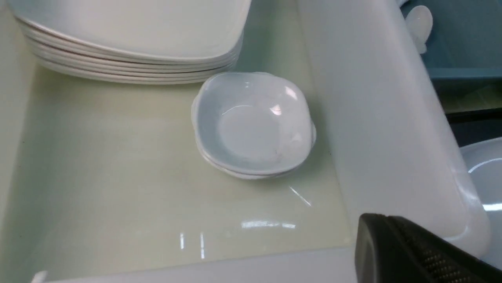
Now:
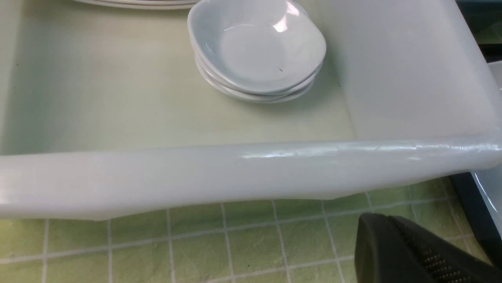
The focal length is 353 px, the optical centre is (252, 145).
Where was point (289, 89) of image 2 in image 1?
[285, 173]
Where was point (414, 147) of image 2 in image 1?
hidden
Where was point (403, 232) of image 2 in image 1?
on the gripper
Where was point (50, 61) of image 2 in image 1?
[55, 138]
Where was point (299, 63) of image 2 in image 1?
[294, 144]
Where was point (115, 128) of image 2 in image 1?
[116, 208]
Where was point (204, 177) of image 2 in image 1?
out of view
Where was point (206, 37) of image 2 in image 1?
[206, 119]
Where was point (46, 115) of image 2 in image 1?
[50, 195]
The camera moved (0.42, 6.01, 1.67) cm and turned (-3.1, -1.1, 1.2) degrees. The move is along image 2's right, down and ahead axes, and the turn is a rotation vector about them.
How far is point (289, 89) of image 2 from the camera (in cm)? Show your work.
Match in image 1: (285, 173)
Lens distortion: small
With the camera's turn undone = (285, 173) rotated by (3.1, 1.1, -1.2) degrees = (292, 153)
Parallax in y = 153 - 89 = 64 px
Pixels from centre = 153 - 145 = 8 px
Depth = (focal length * move down - pixels from centre * move ahead) / parallax = (353 * 6.01 - 8 * 1.67) / 64 = (2121.53 - 13.36) / 64 = 2108.17 / 64 = 32.9 cm
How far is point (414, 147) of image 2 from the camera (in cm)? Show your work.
Match in image 1: hidden, so can't triangulate
Depth by eye ≈ 21.6 cm
